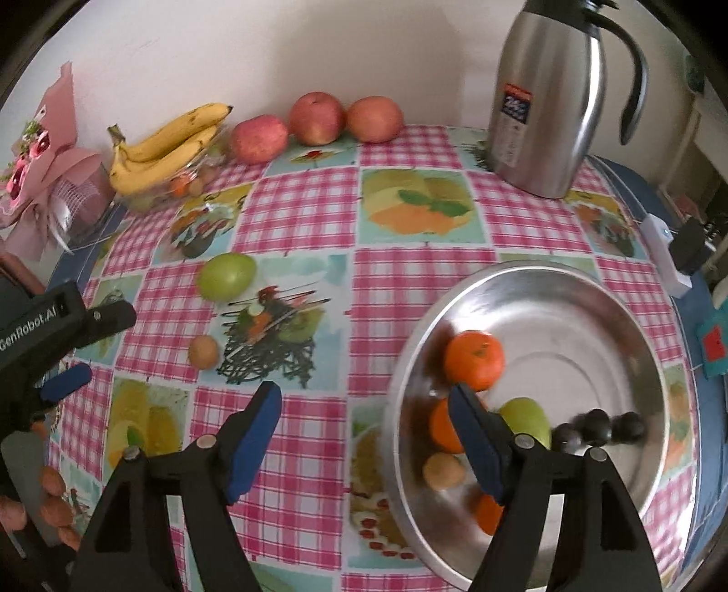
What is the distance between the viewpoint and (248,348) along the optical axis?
20.4cm

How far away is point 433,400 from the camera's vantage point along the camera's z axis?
6.64 inches

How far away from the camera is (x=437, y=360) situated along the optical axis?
173mm

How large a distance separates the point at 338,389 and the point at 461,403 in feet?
0.347

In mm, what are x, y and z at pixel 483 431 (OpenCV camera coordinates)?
(38, 37, 77)

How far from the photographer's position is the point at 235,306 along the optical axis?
0.224 metres

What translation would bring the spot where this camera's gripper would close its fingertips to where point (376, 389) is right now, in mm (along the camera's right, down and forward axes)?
(8, 14, 53)

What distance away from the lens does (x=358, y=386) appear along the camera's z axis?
7.23 inches

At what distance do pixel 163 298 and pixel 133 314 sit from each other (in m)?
0.121

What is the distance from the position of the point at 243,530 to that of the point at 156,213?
16.40 inches

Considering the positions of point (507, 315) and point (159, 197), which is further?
point (159, 197)

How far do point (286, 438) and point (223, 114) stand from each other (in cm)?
39.3

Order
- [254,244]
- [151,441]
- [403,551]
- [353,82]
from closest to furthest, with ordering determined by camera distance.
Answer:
[403,551], [151,441], [254,244], [353,82]

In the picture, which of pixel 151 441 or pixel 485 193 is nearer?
pixel 151 441

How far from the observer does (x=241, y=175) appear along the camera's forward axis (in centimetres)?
32.4

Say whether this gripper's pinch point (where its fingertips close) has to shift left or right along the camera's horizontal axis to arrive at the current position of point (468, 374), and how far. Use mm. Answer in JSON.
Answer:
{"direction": "right", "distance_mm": 61}

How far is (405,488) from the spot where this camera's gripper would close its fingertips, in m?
0.059

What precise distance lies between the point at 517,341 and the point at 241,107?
0.470 m

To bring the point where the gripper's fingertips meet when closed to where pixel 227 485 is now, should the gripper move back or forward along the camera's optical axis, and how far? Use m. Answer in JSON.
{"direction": "back", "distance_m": 0.071}

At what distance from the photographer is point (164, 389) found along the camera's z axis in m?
0.191

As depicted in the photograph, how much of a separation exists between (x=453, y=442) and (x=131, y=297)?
0.351 meters

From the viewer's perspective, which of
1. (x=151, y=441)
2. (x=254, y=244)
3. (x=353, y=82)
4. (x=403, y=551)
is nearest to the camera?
(x=403, y=551)

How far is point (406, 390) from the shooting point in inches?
5.88

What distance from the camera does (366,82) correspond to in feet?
0.965

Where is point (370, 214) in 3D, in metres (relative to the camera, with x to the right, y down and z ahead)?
(0.007, -0.094, 0.253)

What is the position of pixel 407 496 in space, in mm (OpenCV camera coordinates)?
(23, 96, 123)

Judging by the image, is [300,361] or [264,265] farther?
[264,265]
